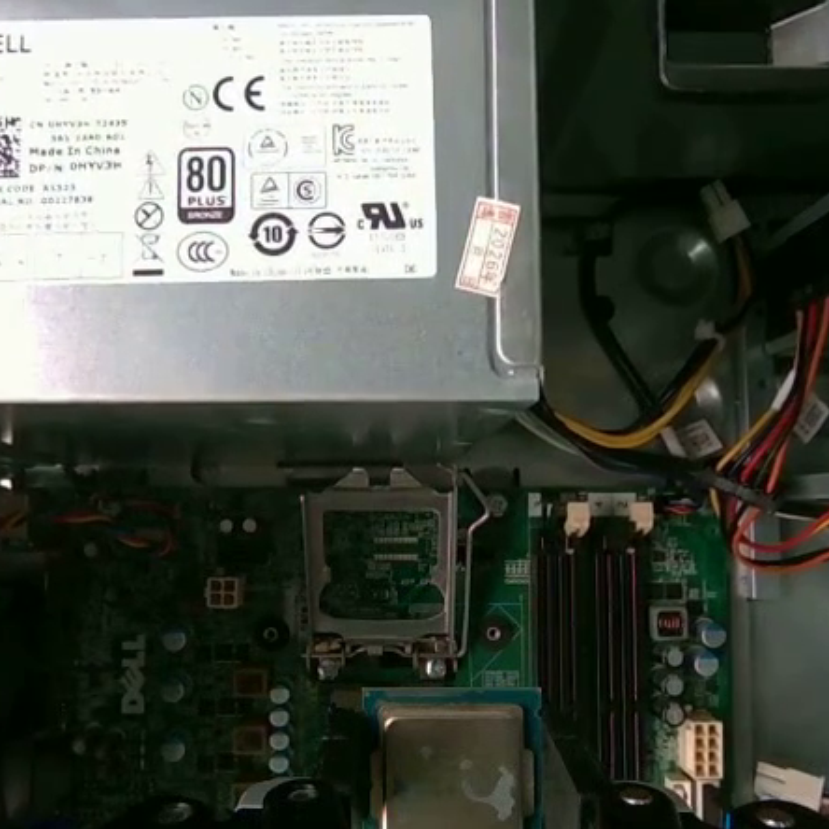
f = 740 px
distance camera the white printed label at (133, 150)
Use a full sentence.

The white printed label at (133, 150) is at a depth of 4.5 inches.

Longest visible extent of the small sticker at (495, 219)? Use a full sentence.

The length of the small sticker at (495, 219) is about 0.6 inches.

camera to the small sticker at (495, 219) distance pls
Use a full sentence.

The depth of the small sticker at (495, 219) is 4.5 inches.

